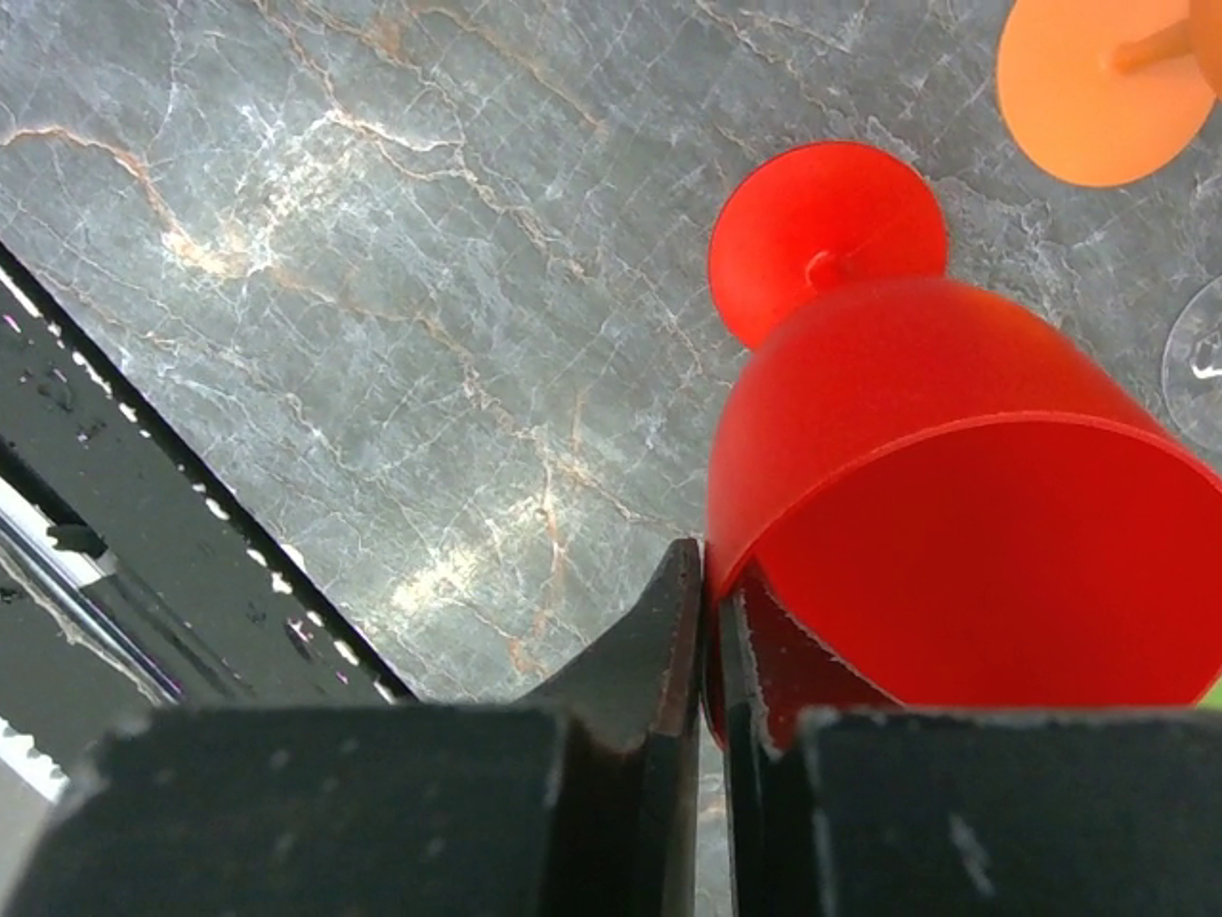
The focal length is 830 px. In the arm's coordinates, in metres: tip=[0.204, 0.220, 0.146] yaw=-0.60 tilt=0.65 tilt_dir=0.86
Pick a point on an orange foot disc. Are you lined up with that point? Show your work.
Orange foot disc: pixel (1102, 119)
Spot straight below the gripper: (682, 413)
Error right in the picture ≈ 0.136 m
Error up in the picture ≈ 0.095 m
Picture right, in the arm's axes = (cos(yaw), sin(yaw)) = (cos(-0.60), sin(-0.60)) = (0.825, -0.565)
Picture up, in the arm's axes = (-sin(yaw), cos(yaw)) = (0.565, 0.825)
Move = error right × picture right + error up × picture up = 0.136 × (0.825, -0.565) + 0.095 × (0.565, 0.825) = (0.166, 0.002) m
Goal = tip + move = (0.204, 0.220) + (0.166, 0.002) = (0.370, 0.222) m
Length of the move = √(0.166² + 0.002²) = 0.166 m
Lined up (within 0.02 m)? 0.166 ≥ 0.02, so no
